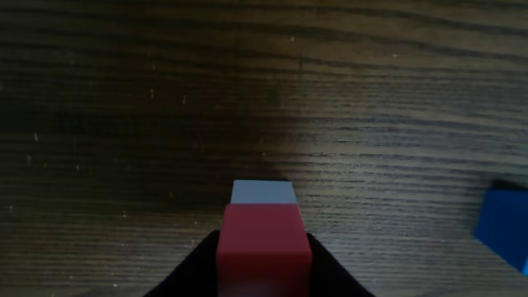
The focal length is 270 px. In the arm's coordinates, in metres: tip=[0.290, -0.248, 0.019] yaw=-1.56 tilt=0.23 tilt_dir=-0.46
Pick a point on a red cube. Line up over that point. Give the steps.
Red cube: pixel (264, 242)
Spot straight below the gripper: (256, 209)
Offset right in the image ≈ 0.001 m
Offset up in the image ≈ 0.016 m, after correcting for the viewing angle (in raw pixels, the point is below the landing spot)
Image right, in the arm's axes = (cos(yaw), sin(yaw)) = (cos(-1.56), sin(-1.56)) = (0.011, -1.000)
Image up, in the arm's axes = (-sin(yaw), cos(yaw)) = (1.000, 0.011)
Move = offset right × image right + offset up × image up = 0.001 × (0.011, -1.000) + 0.016 × (1.000, 0.011) = (0.016, -0.001) m
New position = tip + move = (0.290, -0.248) + (0.016, -0.001) = (0.306, -0.249) m
Distance to move = √(0.016² + (-0.001)²) = 0.016 m
Lined up already (within 0.02 m)? 0.016 < 0.02, so yes
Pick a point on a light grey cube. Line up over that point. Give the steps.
Light grey cube: pixel (263, 192)
Spot straight below the gripper: (256, 209)
Offset right in the image ≈ 0.002 m
Offset up in the image ≈ 0.014 m
Image right, in the arm's axes = (cos(yaw), sin(yaw)) = (cos(-1.56), sin(-1.56)) = (0.011, -1.000)
Image up, in the arm's axes = (-sin(yaw), cos(yaw)) = (1.000, 0.011)
Move = offset right × image right + offset up × image up = 0.002 × (0.011, -1.000) + 0.014 × (1.000, 0.011) = (0.014, -0.002) m
New position = tip + move = (0.290, -0.248) + (0.014, -0.002) = (0.304, -0.250) m
Distance to move = √(0.014² + (-0.002)²) = 0.014 m
Lined up already (within 0.02 m)? 0.014 < 0.02, so yes
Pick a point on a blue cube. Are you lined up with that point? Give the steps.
Blue cube: pixel (503, 235)
Spot straight below the gripper: (256, 209)
Offset right in the image ≈ 0.108 m
Offset up in the image ≈ -0.007 m
Image right, in the arm's axes = (cos(yaw), sin(yaw)) = (cos(-1.56), sin(-1.56)) = (0.011, -1.000)
Image up, in the arm's axes = (-sin(yaw), cos(yaw)) = (1.000, 0.011)
Move = offset right × image right + offset up × image up = 0.108 × (0.011, -1.000) + (-0.007) × (1.000, 0.011) = (-0.006, -0.108) m
New position = tip + move = (0.290, -0.248) + (-0.006, -0.108) = (0.284, -0.356) m
Distance to move = √((-0.006)² + (-0.108)²) = 0.108 m
Lined up (within 0.02 m)? 0.108 ≥ 0.02, so no
